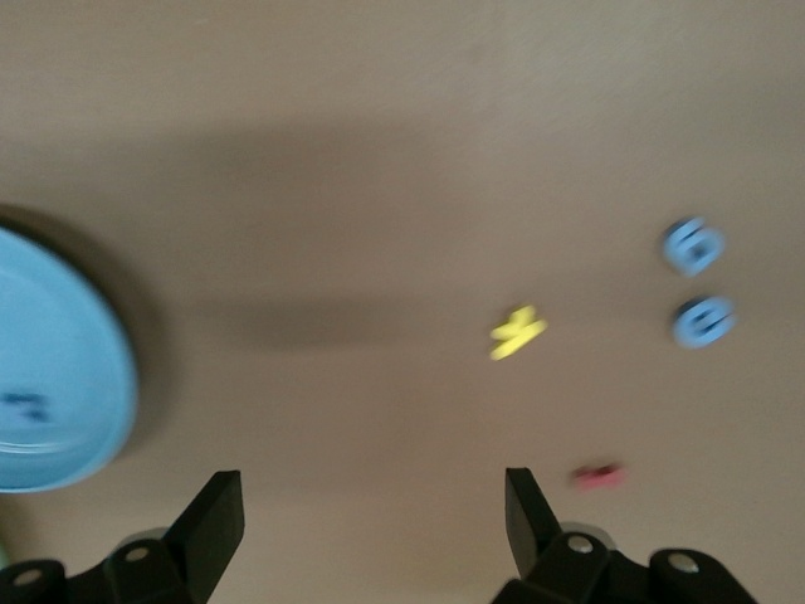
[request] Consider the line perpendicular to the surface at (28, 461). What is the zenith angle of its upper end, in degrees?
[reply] 33°
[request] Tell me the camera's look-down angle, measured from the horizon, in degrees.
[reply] 68°
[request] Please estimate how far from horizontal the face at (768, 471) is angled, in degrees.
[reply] 0°
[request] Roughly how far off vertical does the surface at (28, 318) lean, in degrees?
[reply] 89°
